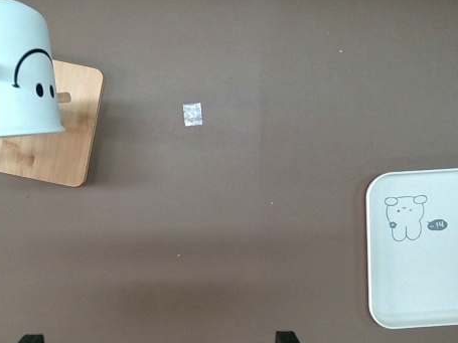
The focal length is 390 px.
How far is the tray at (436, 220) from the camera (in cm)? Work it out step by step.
Real size ~ 22.0 cm
Edge pixels: (435, 170), (439, 324)
Size in pixels = sqrt((439 - 435)**2 + (324 - 170)**2) = 154 px
Distance = focal length * real size / size in pixels = 390 * 22.0 / 154 = 55.7 cm
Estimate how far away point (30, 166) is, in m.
0.518
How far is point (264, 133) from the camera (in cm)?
52.9
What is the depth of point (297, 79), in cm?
52.4
